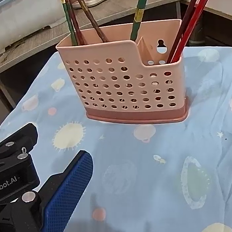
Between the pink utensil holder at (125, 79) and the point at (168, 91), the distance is 6.5 cm.
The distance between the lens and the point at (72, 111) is 41.7 cm.
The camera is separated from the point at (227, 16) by 51.3 cm.
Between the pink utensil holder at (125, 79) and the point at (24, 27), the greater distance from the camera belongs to the point at (24, 27).
